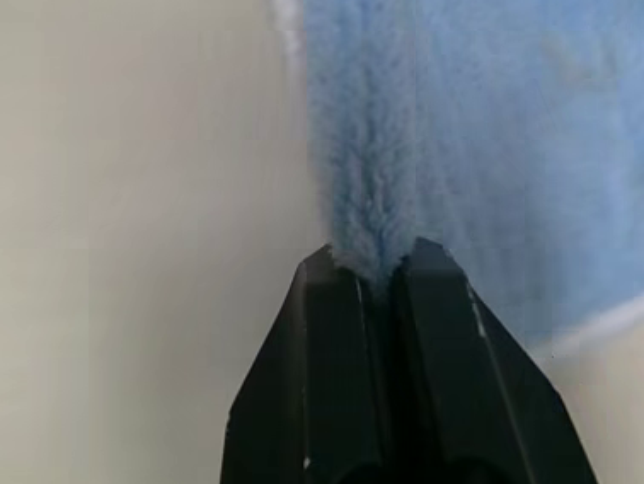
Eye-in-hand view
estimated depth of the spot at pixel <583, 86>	143 millimeters
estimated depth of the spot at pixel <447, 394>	64 millimeters
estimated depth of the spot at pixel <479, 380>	65 millimeters
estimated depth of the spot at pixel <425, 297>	73 millimeters
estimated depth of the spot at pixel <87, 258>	125 millimeters
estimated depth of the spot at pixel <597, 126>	144 millimeters
